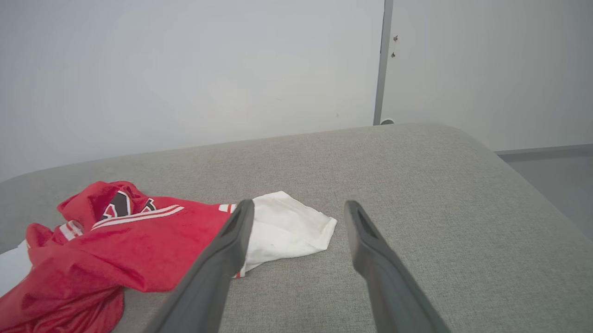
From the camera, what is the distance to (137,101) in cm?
57.2

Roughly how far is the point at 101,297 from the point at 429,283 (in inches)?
12.00

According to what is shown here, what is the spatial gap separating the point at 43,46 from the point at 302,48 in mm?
587

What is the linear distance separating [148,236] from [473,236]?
0.337 metres

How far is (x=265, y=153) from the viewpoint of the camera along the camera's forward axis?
402 millimetres

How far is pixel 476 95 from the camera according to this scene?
0.647m

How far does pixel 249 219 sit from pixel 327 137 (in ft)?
1.138

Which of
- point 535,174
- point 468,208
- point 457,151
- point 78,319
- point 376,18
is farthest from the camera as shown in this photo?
point 535,174

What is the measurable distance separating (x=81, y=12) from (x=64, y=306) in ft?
1.885

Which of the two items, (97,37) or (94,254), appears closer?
(94,254)

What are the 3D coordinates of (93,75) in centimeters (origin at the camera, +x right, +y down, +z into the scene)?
(-48.1, -21.9, 52.8)

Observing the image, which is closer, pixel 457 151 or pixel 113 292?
pixel 113 292

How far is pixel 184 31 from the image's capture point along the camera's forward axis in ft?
1.605

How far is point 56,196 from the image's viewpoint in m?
0.396

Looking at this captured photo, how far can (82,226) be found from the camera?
25.2cm

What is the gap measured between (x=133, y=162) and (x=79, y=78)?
0.295m

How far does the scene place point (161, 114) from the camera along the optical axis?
23.41 inches

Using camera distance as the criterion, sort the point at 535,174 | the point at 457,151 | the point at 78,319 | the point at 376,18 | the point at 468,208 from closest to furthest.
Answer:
1. the point at 78,319
2. the point at 468,208
3. the point at 457,151
4. the point at 376,18
5. the point at 535,174

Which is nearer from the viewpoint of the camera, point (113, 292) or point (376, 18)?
point (113, 292)

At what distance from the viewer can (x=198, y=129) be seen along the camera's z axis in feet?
2.051

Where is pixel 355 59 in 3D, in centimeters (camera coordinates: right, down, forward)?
(14.5, -25.4, 54.0)

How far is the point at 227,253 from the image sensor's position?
0.080 metres

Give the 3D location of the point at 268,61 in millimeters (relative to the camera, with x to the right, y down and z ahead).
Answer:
(-63, -246, 534)
